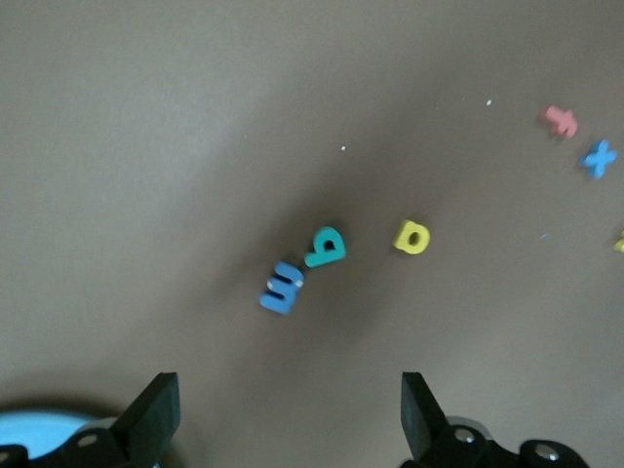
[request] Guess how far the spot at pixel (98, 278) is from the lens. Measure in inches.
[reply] ~10.5 in
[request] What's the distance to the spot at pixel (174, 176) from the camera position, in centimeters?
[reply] ~26.3 cm
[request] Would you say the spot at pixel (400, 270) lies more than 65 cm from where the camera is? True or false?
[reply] false
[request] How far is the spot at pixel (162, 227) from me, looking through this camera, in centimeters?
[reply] ~26.9 cm
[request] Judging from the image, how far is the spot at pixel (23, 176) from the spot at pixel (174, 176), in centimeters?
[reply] ~9.4 cm
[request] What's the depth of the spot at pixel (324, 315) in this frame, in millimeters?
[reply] ~307 mm
